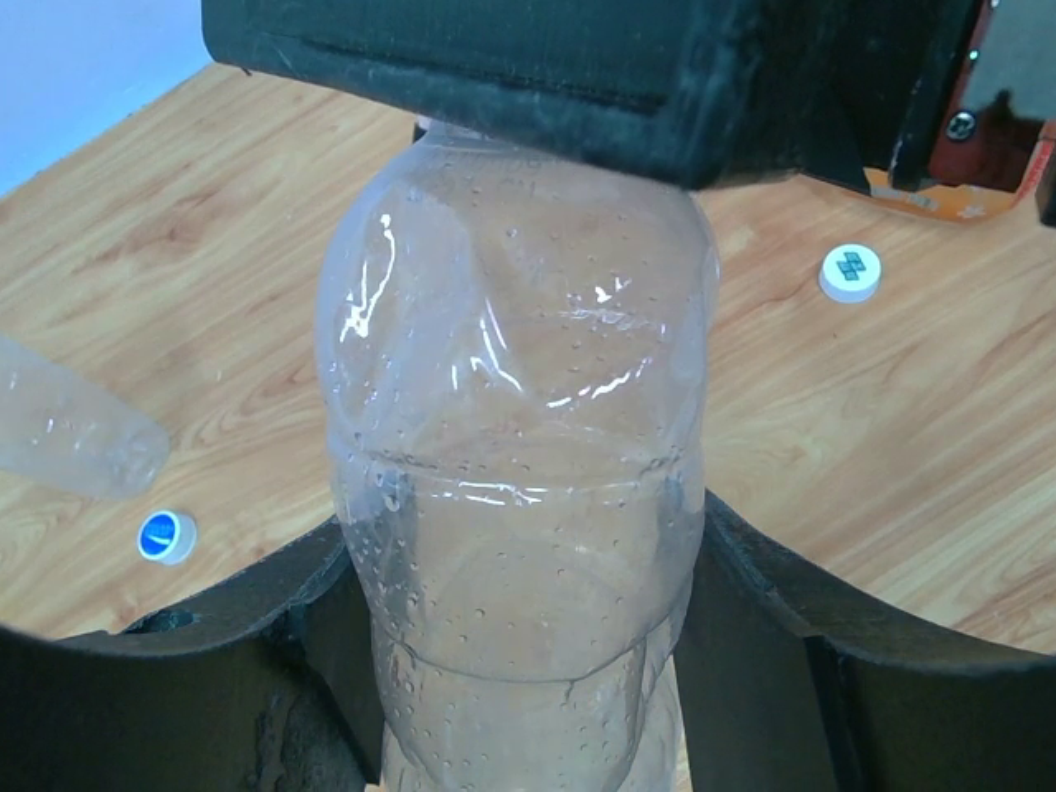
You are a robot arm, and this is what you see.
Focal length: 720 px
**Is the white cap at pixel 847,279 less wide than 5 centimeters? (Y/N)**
Y

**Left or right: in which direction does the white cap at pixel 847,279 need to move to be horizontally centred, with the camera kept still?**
Left

